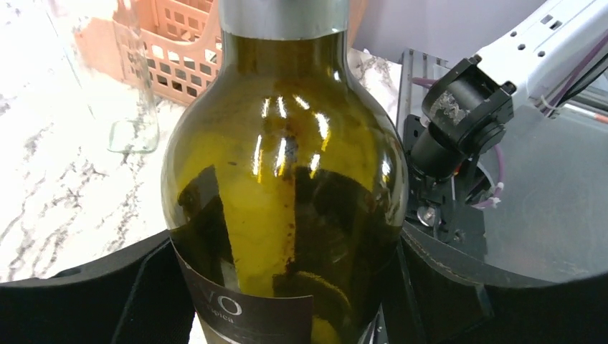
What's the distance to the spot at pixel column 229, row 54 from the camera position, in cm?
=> 7.7 centimeters.
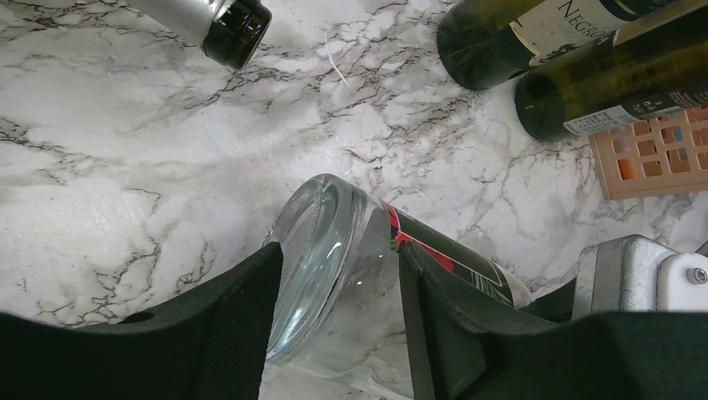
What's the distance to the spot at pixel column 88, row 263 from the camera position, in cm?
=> 17.5 centimeters.
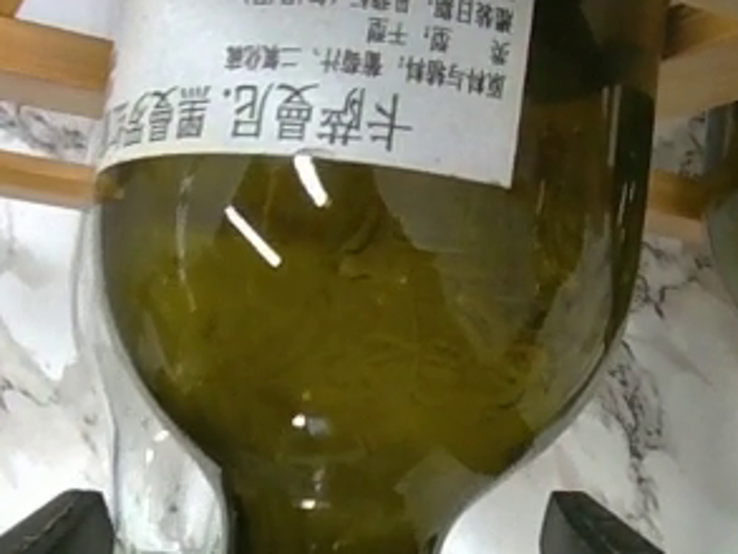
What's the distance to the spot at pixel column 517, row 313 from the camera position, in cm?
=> 12.5 centimeters.
